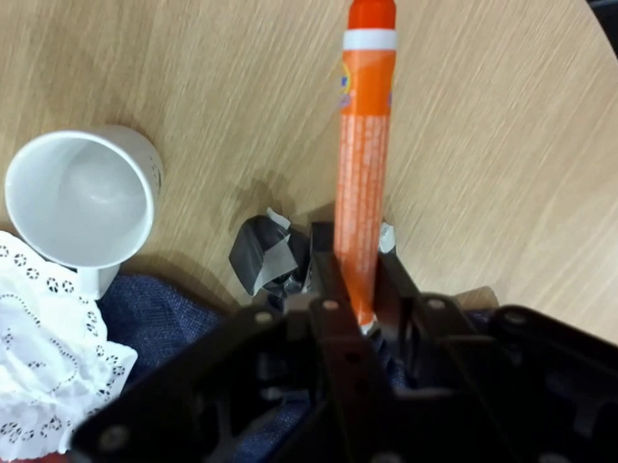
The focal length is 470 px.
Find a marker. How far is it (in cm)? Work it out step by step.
Pixel: (365, 141)
Edge pixels: (339, 161), (386, 164)
Span in pixels = sqrt((386 - 339)**2 + (164 - 161)**2) = 47 px
Real span ~ 1.6 cm
Depth = focal length * real span / span in pixels = 470 * 1.6 / 47 = 16.0 cm
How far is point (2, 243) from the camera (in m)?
0.40
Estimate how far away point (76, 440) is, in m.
0.08
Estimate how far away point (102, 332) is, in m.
0.41
